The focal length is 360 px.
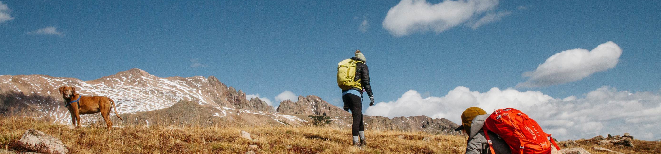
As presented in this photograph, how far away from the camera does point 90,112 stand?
11.1 metres

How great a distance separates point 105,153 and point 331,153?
469cm

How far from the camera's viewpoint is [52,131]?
9.03m

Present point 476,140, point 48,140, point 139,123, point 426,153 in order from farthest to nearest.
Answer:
point 139,123 → point 426,153 → point 48,140 → point 476,140

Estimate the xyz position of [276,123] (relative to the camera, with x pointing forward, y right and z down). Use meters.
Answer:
(14.75, -2.20, 1.88)

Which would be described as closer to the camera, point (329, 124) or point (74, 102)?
point (74, 102)

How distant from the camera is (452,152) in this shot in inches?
366

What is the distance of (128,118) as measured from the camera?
42.1ft

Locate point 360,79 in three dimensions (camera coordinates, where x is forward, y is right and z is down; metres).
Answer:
(8.99, 0.75, 0.05)

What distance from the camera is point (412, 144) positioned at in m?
9.95

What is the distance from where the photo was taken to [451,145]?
10359 mm

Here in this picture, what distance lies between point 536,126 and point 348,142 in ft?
19.0

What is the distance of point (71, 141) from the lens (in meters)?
7.98

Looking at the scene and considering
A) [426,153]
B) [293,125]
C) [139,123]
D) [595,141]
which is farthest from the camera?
[595,141]

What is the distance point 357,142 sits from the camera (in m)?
9.06

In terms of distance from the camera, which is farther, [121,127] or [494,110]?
[121,127]

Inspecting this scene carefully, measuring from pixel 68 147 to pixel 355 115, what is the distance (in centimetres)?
613

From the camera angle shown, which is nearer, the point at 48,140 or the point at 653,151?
the point at 48,140

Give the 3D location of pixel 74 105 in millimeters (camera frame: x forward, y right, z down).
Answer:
(10959, -7714, 843)

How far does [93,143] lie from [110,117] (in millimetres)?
4999

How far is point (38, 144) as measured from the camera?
716 centimetres

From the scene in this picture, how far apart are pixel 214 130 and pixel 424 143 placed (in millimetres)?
6125

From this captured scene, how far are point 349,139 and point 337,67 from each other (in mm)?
2482
